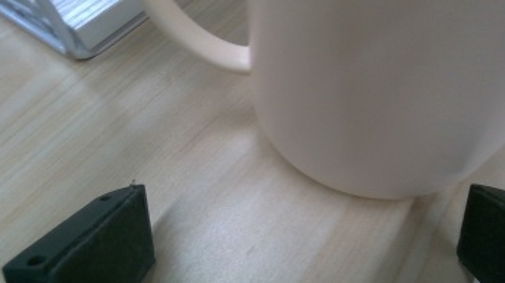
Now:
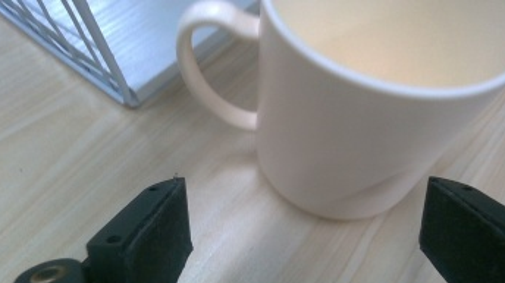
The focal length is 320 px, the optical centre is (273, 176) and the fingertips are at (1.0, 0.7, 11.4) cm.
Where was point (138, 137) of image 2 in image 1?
[88, 97]
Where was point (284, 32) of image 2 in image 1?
out of view
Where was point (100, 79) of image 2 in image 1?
[34, 23]
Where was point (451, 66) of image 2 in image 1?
out of view
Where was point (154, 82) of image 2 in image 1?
[107, 20]
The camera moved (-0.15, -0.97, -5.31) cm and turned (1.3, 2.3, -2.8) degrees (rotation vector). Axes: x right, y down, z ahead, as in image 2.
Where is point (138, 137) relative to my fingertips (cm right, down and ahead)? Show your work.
In image 1: (88, 97)
Lens distortion: small
With the camera's turn undone = (88, 97) rotated by (-1.3, -2.3, 2.8) degrees = (76, 93)
Parallax in x = 76 − 138 = -62 px
Pixels from centre = 76 − 273 = -197 px
Depth = (focal length × move right − pixels from centre × move ahead) / parallax = (320 × (-0.15) − (-197) × (-5.31)) / (-62) = (-48 − 1046.07) / (-62) = -1094.07 / (-62) = 17.6 cm
Right of the camera = (x − centre x) × depth / focal length = (138 − 273) × 17.6 / 320 = -7.4 cm
Down from the camera = (y − centre y) × depth / focal length = (137 − 176) × 17.6 / 320 = -2.1 cm
Offset = (right, down, depth) − fingertips = (-7.4, -2.1, 17.6) − (1.0, 0.7, 11.4) = (-8.4, -2.8, 6.2) cm
Would the fingertips close on that exact spot? no
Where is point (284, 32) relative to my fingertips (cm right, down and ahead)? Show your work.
In image 1: out of view, so can't triangulate
Depth by eye ≈ 8.7 cm
Right of the camera = (x − centre x) × depth / focal length = (284 − 273) × 8.7 / 320 = 0.3 cm
Down from the camera = (y − centre y) × depth / focal length = (32 − 176) × 8.7 / 320 = -3.9 cm
Offset = (right, down, depth) − fingertips = (0.3, -3.9, 8.7) − (1.0, 0.7, 11.4) = (-0.7, -4.6, -2.7) cm
Would the fingertips close on that exact spot? no
